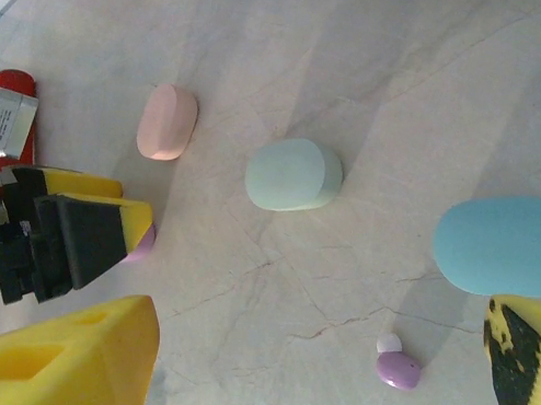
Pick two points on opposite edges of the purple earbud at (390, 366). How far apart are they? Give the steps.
Real size: about 1.6 cm
Opposite edges: (379, 375), (406, 355)
Apparent size = sqrt((406 - 379)^2 + (375 - 355)^2) = 34 px
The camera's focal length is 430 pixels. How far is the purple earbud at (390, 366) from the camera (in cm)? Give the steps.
Distance = focal length * real size / apparent size = 430 * 1.6 / 34 = 20.2 cm
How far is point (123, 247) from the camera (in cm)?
29.1
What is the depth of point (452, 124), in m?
0.22
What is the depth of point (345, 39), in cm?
26.7
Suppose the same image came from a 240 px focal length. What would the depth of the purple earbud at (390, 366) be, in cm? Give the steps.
Distance = focal length * real size / apparent size = 240 * 1.6 / 34 = 11.3 cm
